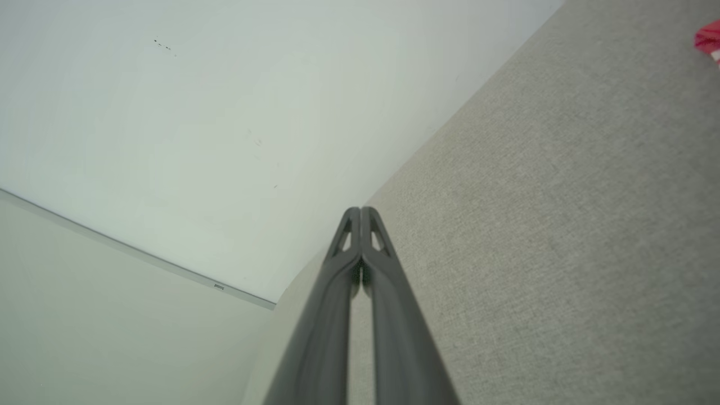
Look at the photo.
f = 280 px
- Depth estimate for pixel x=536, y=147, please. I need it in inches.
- 9.1 in
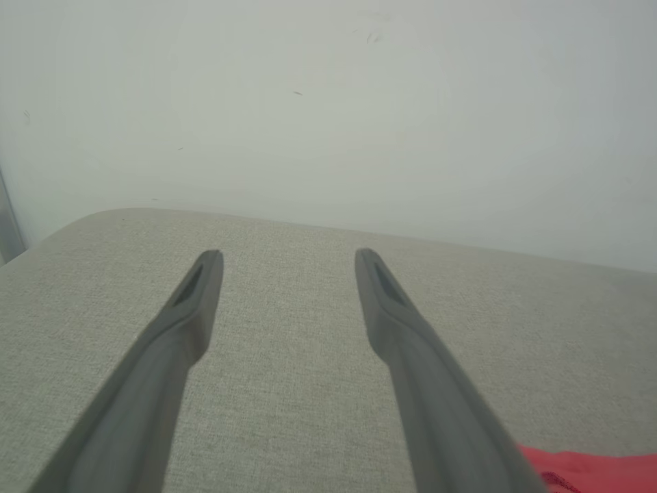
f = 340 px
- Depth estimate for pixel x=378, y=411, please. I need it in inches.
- 9.4 in
